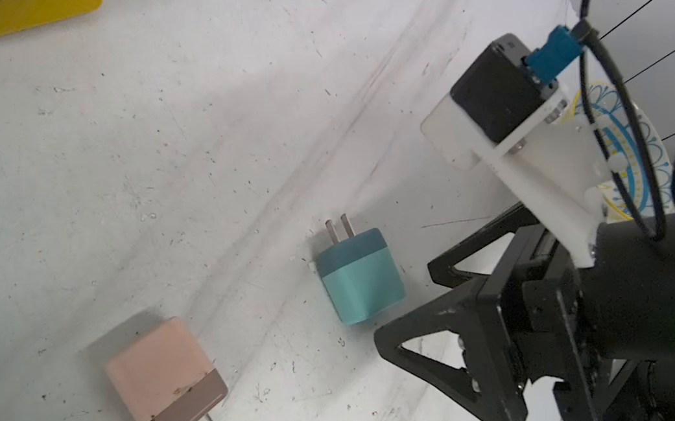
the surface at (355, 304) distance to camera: 25.6 cm
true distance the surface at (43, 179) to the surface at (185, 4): 14.8 cm
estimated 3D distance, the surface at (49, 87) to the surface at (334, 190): 18.0 cm
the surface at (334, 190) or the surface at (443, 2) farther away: the surface at (443, 2)
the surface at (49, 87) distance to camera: 22.8 cm
